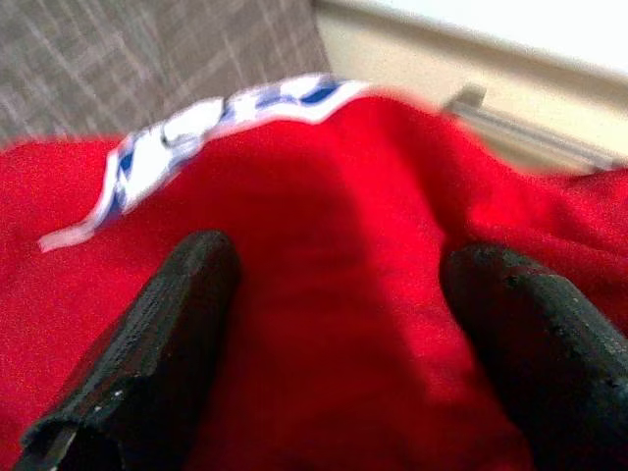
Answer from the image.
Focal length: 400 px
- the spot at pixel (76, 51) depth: 9.6 in
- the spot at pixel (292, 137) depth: 4.8 in
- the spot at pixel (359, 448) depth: 2.8 in
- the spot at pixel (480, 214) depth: 3.9 in
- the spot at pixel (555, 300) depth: 2.6 in
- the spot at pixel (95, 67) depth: 10.0 in
